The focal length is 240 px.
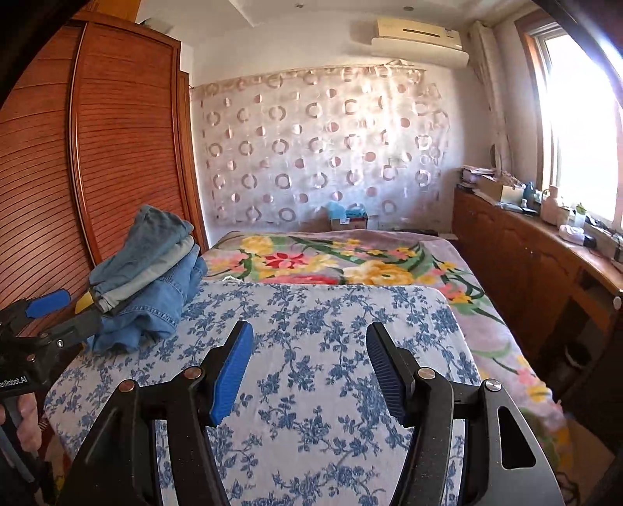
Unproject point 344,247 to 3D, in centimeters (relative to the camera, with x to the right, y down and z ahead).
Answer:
(17.5, -10.5, 125.8)

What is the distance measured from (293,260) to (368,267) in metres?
0.35

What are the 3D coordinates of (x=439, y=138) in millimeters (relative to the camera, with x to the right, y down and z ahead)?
(1094, -1099, 1640)

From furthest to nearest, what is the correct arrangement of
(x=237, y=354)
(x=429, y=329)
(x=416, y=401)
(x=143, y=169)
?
(x=143, y=169)
(x=429, y=329)
(x=237, y=354)
(x=416, y=401)

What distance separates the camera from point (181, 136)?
1.09m

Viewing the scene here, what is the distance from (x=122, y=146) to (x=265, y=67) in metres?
1.55

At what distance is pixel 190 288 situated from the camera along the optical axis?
0.44 metres

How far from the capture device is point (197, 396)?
0.216ft

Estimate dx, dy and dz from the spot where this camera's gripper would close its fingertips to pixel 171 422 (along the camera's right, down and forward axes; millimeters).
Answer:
(-41, 8, -79)

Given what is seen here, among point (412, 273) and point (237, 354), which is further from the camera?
point (412, 273)

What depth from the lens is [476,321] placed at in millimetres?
684

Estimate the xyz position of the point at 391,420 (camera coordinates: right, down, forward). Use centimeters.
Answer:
(8.3, 15.7, 20.4)

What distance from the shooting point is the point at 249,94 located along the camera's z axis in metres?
1.68

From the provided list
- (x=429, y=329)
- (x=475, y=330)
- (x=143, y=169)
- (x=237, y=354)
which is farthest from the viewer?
(x=143, y=169)

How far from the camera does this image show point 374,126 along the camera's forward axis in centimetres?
170.7

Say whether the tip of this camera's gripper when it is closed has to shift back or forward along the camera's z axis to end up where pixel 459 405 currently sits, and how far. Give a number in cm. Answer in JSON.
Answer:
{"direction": "back", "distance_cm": 6.9}

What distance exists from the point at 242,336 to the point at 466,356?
0.32 metres

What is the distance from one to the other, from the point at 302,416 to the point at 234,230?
2.27 meters

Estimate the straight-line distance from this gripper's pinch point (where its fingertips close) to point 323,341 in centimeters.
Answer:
21.3

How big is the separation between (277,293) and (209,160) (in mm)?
2083

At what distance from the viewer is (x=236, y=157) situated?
6.454 ft

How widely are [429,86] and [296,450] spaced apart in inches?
92.73

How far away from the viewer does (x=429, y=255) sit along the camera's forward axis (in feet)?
3.77

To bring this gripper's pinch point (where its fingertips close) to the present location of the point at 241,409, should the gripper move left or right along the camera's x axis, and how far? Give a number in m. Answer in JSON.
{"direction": "left", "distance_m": 0.079}

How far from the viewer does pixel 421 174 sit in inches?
70.93

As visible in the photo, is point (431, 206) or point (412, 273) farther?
point (431, 206)
